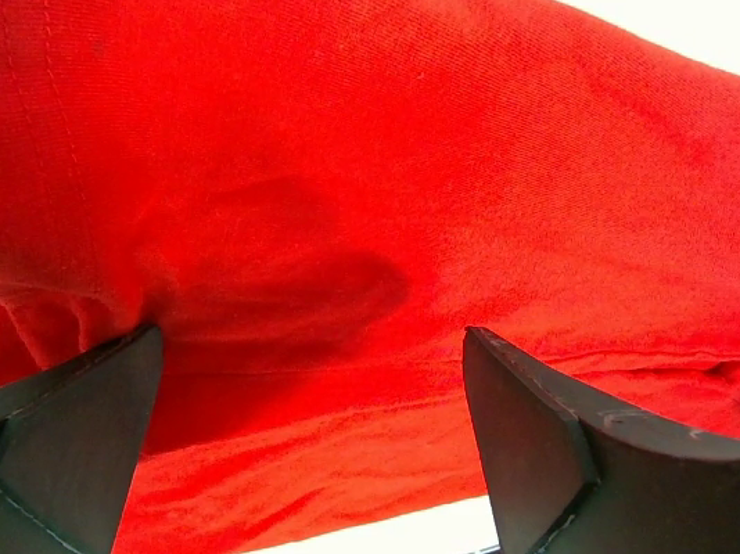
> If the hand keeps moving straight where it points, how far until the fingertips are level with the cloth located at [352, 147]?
Around 2.2 cm.
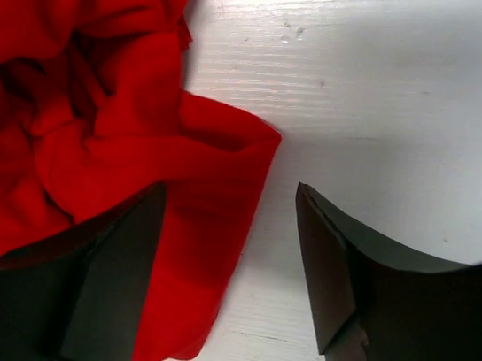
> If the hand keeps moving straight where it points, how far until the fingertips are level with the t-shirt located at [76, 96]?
Around 3.8 cm.
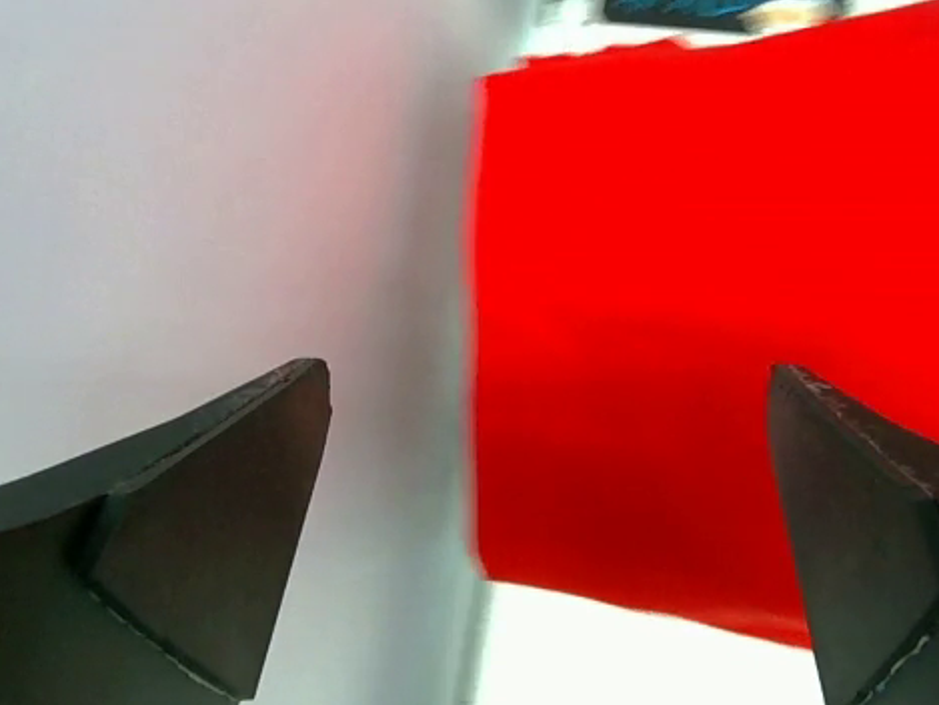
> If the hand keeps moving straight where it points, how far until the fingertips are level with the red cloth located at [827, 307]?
Around 8.8 cm.
